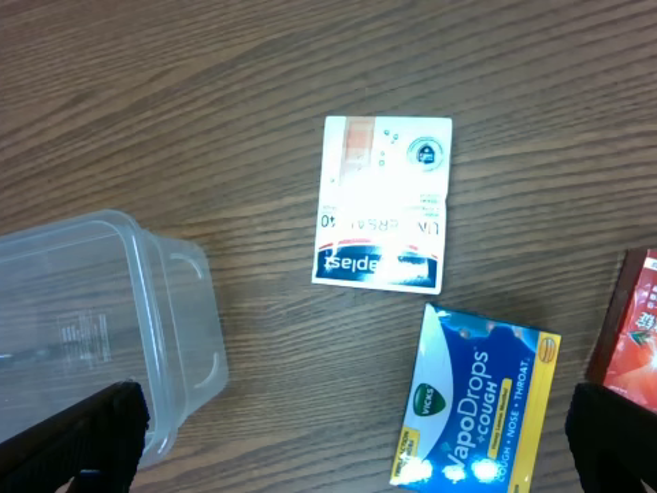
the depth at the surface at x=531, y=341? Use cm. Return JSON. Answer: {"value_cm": 25.7}
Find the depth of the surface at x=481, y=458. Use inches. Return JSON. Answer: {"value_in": 10.1}
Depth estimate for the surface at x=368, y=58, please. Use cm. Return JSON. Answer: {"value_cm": 31.6}
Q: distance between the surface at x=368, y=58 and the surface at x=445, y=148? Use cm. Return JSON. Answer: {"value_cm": 10.1}
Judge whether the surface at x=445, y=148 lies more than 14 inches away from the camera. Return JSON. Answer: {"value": false}
